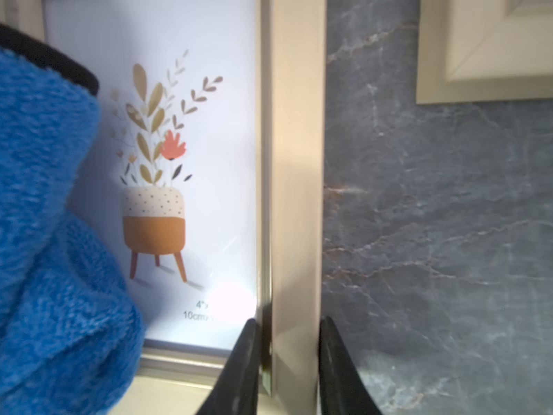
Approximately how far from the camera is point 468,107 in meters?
0.081

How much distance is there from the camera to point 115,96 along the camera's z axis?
104 millimetres

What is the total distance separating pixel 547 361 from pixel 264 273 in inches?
4.43

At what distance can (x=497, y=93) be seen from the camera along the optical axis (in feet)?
0.255

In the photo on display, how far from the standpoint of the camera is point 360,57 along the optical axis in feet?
0.282

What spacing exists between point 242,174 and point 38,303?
0.267 feet

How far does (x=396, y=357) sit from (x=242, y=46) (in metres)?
0.134

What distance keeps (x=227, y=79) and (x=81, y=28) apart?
0.069 m

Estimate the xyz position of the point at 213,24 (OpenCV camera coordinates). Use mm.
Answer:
(-25, -68, 92)

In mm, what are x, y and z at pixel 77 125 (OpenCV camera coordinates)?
(-66, -26, 79)

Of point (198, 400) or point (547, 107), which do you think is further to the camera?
point (198, 400)

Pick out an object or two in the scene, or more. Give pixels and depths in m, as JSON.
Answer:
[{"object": "cloth", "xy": [24, 215], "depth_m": 0.072}]

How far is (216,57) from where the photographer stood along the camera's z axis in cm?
9.4

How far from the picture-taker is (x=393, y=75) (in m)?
0.085

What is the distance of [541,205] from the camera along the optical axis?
80mm

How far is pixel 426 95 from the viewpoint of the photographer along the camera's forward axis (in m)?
0.083
